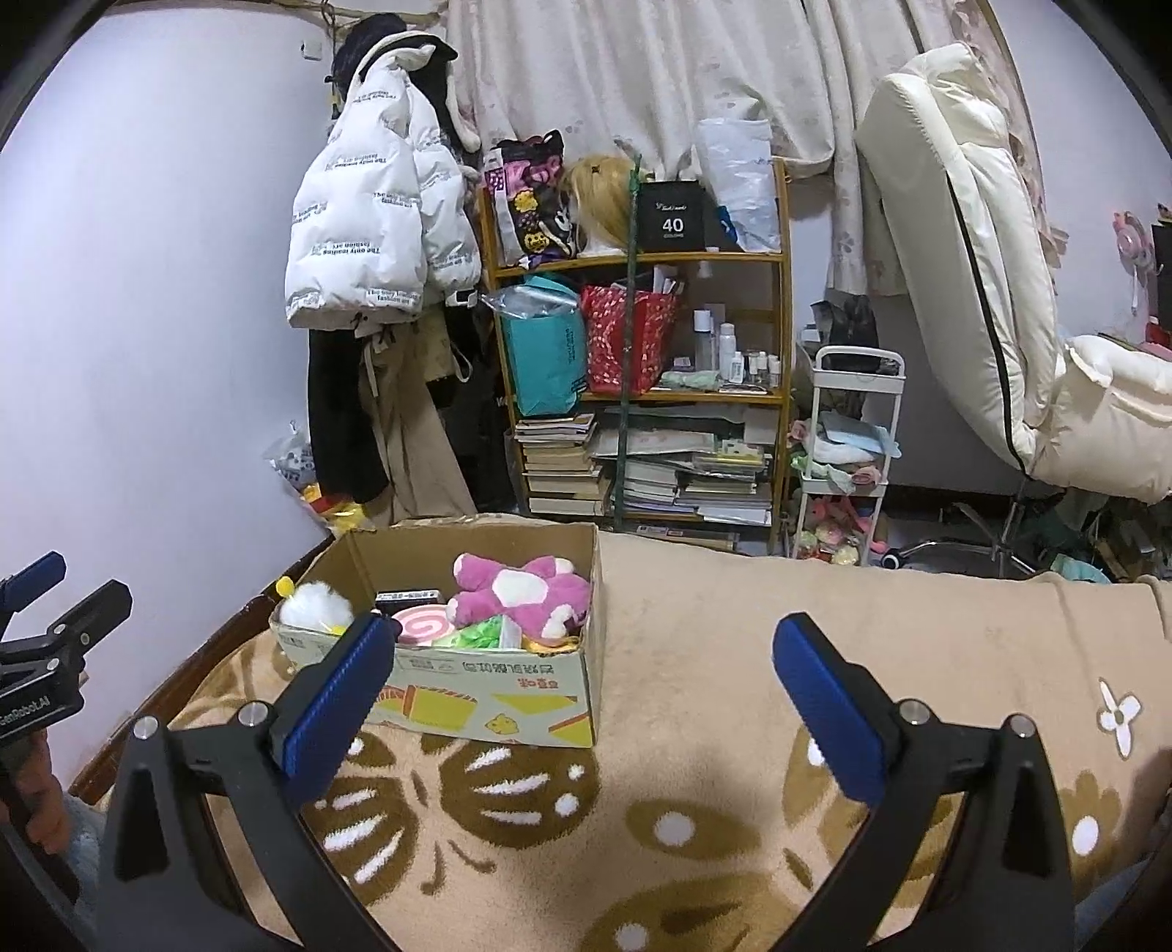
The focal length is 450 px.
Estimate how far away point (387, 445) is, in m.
1.10
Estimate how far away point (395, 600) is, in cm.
39.2
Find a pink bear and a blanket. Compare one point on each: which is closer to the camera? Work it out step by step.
Pink bear: at (543, 596), depth ≈ 34.7 cm
Blanket: at (702, 821), depth ≈ 23.4 cm
Comparison: 23.4 < 34.7
Closer: blanket
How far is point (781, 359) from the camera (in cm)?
97.8
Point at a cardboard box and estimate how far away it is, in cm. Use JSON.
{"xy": [477, 696], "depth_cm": 26.4}
